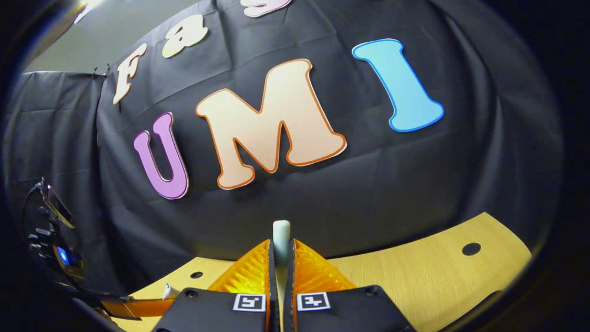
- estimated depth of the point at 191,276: 50.8 cm
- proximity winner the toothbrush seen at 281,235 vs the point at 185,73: the toothbrush seen at 281,235
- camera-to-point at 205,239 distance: 56.8 cm
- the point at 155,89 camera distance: 53.0 cm
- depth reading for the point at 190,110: 51.3 cm
